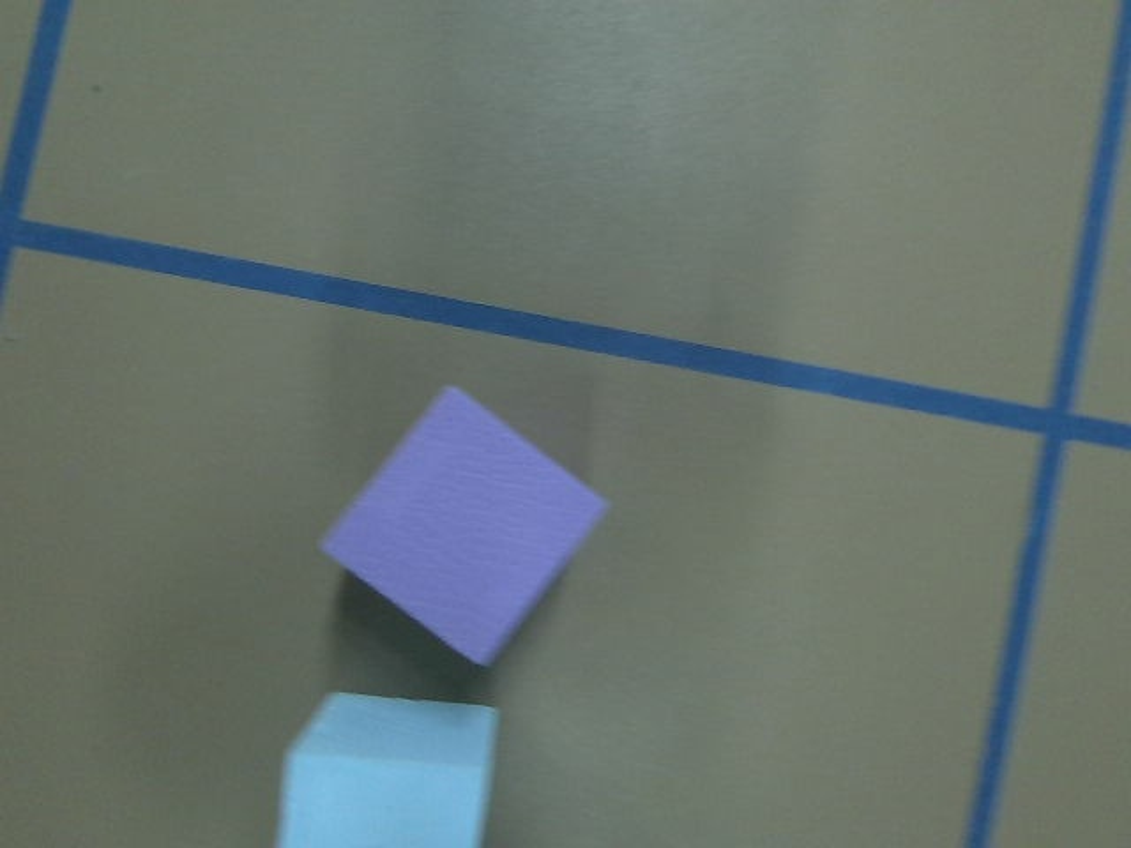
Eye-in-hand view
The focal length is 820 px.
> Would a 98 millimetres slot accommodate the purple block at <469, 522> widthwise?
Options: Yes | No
Yes
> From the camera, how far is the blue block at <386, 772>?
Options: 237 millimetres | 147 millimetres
237 millimetres
